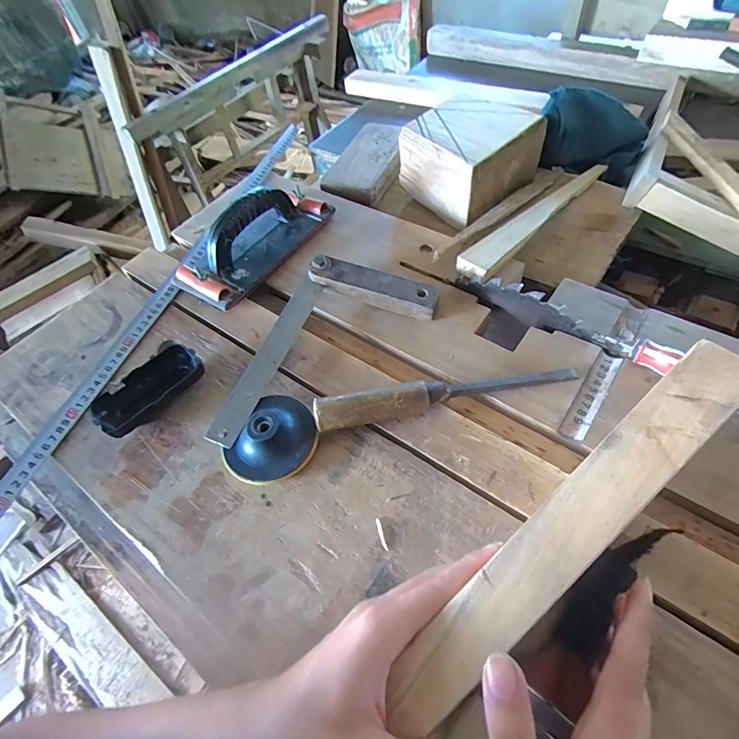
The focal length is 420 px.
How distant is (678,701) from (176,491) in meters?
0.406

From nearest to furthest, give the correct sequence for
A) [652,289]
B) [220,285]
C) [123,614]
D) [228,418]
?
[228,418] < [220,285] < [652,289] < [123,614]

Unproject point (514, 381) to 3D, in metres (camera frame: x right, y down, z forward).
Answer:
(0.139, 0.011, 0.409)

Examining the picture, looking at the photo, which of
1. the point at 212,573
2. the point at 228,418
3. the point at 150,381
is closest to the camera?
the point at 212,573

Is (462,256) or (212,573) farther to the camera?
(462,256)

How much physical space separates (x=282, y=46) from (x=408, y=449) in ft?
5.083

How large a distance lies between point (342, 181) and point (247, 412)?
41.3 centimetres

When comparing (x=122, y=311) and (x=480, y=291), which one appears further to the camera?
(x=122, y=311)

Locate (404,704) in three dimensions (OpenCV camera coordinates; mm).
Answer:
(18, 174, 221)

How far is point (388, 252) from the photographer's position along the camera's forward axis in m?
0.548

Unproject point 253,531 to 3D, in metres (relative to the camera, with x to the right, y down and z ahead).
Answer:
(-0.099, 0.139, 0.363)

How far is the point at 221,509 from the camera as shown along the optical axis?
377 mm

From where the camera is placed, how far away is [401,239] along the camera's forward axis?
1.830 feet

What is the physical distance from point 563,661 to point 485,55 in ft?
3.993

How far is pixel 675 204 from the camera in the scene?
1.826 ft

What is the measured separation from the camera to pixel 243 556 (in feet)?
1.157

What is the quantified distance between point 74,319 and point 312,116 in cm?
145.4

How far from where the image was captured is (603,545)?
21.6 centimetres

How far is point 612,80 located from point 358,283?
34.65 inches

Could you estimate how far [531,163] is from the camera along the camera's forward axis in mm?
611

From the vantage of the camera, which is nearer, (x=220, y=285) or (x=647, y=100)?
(x=220, y=285)

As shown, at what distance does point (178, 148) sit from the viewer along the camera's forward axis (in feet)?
4.092

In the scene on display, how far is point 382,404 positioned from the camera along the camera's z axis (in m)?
0.387
